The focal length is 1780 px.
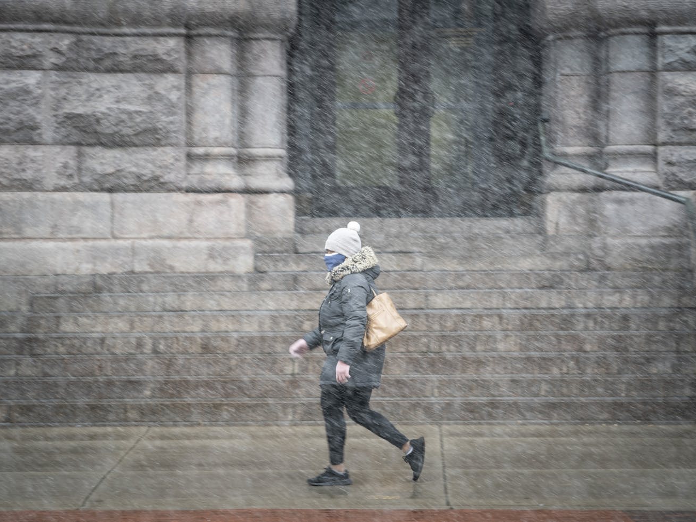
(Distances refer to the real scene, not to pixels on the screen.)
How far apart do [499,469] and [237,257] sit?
7.11m

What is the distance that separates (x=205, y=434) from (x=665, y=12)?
25.7 ft

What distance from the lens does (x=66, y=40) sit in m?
18.9

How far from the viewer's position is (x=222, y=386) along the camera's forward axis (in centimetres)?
1541

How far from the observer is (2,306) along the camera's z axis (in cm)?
1764

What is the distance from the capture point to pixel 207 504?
10.9 metres

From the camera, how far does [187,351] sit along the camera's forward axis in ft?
52.9

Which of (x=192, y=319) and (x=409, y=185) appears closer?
(x=192, y=319)

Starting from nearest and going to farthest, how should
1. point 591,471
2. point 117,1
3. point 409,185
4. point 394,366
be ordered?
point 591,471 → point 394,366 → point 117,1 → point 409,185

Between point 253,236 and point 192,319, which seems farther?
point 253,236

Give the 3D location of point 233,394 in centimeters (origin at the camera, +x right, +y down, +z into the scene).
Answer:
(-99, 115, 1539)

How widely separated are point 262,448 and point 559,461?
2.33 metres

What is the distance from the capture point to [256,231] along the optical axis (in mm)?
19925

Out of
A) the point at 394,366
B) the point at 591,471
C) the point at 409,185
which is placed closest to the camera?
the point at 591,471

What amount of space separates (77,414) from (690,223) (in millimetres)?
6429

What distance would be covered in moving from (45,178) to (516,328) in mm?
5580

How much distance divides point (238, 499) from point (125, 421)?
420 centimetres

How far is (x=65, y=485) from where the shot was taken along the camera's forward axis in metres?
11.6

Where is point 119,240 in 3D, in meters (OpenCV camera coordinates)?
(-2.43, -0.22, 18.96)

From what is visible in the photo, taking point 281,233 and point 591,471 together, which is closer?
point 591,471

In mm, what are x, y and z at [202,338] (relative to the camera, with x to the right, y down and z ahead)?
(-1320, 700, 16192)

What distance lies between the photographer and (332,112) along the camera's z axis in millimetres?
23344

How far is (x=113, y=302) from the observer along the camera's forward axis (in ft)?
56.6
